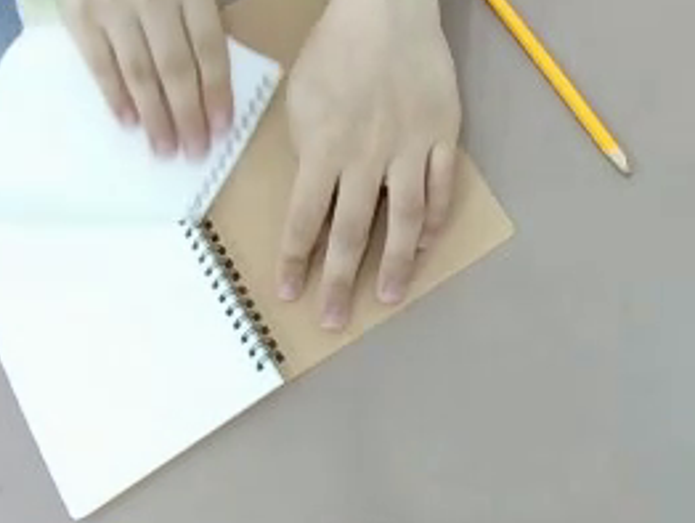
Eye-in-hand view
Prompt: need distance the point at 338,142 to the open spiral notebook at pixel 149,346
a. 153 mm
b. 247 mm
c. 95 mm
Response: a.

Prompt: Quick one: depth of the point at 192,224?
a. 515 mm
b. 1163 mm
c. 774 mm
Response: a.

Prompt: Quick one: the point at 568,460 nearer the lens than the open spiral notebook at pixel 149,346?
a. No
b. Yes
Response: b.

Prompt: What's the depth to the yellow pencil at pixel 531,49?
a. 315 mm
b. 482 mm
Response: b.

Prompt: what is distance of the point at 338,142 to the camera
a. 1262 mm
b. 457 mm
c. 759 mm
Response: b.

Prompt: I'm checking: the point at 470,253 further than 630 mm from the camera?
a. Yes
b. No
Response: b.

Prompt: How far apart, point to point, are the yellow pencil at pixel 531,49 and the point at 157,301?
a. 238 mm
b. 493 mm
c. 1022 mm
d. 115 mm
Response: a.

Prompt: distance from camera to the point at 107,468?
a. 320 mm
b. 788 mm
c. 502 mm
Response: c.

